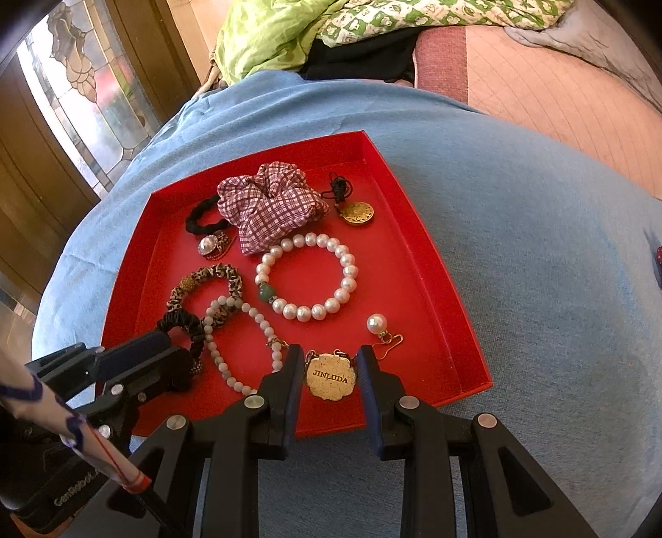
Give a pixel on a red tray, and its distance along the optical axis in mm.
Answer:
(422,263), 159 mm

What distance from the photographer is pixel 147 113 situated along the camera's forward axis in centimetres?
64.7

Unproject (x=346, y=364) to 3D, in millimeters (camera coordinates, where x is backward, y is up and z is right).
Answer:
(-111, -43, 7)

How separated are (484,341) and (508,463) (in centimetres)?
9.9

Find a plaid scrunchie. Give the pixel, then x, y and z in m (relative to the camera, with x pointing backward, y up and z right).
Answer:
[269,208], at (-0.177, 0.043, -0.043)

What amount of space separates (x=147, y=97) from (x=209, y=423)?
3.532ft

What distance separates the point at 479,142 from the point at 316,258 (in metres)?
0.263

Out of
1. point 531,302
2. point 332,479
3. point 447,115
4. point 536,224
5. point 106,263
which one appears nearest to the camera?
point 332,479

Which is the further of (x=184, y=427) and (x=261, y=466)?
(x=261, y=466)

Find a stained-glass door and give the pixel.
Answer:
[87,98]

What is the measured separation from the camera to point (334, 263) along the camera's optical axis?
180 mm

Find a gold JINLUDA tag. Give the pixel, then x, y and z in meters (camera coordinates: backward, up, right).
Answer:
(330, 378), at (-0.108, -0.049, 0.000)

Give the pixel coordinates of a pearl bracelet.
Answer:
(307,276)

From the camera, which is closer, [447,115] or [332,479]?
[332,479]

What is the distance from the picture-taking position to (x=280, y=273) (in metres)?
0.182

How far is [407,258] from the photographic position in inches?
6.87

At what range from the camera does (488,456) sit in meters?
0.047

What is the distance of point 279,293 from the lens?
172 millimetres

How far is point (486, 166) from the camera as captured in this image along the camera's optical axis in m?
0.231

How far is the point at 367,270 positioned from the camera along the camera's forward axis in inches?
6.84

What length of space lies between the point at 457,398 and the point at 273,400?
76 mm

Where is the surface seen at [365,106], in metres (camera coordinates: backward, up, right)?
(-0.342, 0.251, 0.053)

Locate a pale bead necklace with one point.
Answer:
(265, 327)
